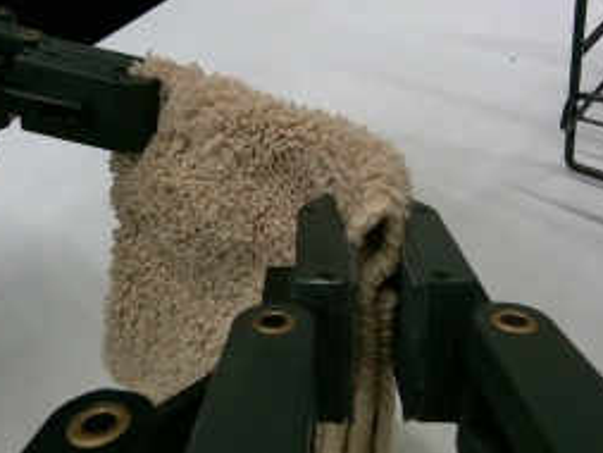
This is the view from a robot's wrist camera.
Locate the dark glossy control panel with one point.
I can't spot any dark glossy control panel.
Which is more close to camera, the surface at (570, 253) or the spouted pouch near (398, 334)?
No spouted pouch in view, so I can't say.
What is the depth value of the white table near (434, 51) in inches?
Around 14 inches.
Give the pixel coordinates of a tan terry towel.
(220, 215)
